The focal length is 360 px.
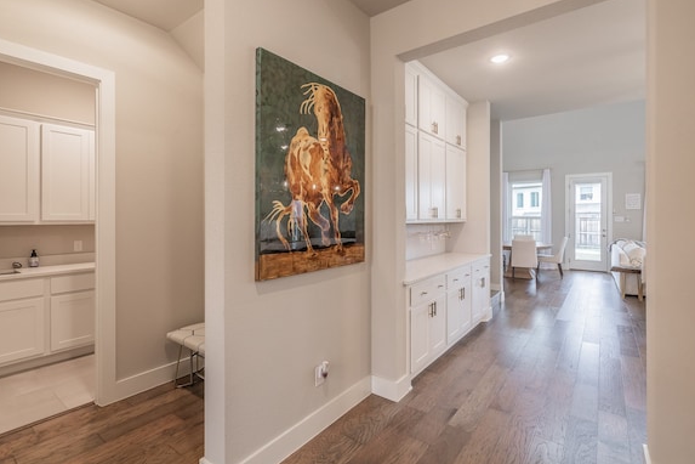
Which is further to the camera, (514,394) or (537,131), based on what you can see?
(537,131)

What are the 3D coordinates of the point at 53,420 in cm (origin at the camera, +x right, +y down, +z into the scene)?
(-189, 121, 231)

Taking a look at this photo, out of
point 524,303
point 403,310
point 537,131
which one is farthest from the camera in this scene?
point 537,131

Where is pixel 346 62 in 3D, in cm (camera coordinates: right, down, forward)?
(-1, -112, 239)

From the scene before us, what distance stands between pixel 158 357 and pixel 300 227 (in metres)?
1.78

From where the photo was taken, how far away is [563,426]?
2.28 m

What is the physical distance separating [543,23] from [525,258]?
5.09 metres

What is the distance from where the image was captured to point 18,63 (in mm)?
2150

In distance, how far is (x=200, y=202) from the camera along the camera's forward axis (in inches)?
120

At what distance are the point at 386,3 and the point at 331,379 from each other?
2.51 meters

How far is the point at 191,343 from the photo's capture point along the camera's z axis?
2.52 meters

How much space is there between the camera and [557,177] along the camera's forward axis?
880cm

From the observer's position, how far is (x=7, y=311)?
2928mm

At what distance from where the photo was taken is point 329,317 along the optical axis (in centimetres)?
228

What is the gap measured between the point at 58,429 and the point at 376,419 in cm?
197

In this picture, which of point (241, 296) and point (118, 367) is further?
point (118, 367)

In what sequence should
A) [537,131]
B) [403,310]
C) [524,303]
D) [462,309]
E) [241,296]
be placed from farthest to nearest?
[537,131] > [524,303] > [462,309] > [403,310] > [241,296]

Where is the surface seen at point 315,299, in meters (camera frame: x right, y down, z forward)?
(-0.19, 0.40, 2.18)

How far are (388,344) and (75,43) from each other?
9.62ft

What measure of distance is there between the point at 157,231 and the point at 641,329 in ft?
16.5

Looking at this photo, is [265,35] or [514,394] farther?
[514,394]

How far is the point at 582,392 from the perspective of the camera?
2706 mm

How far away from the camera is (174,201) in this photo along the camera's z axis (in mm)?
2891
